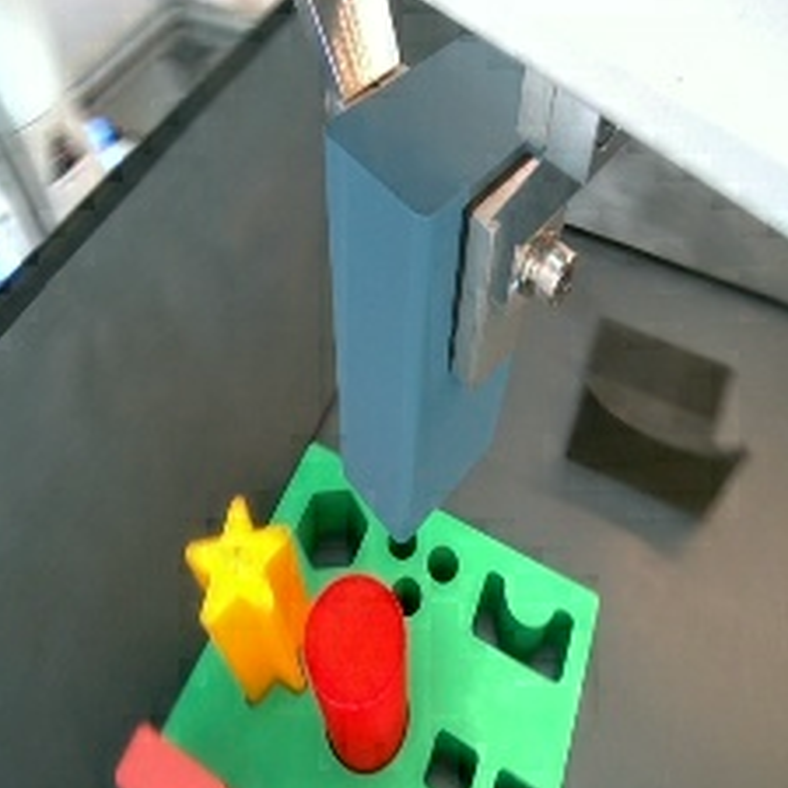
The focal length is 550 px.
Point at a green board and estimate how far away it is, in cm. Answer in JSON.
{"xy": [509, 639], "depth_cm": 39.0}
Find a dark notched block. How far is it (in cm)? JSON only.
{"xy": [649, 408], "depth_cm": 49.9}
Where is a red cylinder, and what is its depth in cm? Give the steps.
Location: (355, 646)
Edges: (352, 575), (361, 768)
Size in pixels = sqrt((361 - 352)^2 + (768 - 575)^2) = 193 px
Physical size ≈ 9.7 cm
Depth = focal length * physical size / size in pixels = 550 * 9.7 / 193 = 27.6 cm
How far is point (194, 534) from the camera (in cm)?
41.0
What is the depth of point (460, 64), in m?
0.139
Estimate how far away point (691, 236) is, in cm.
57.4
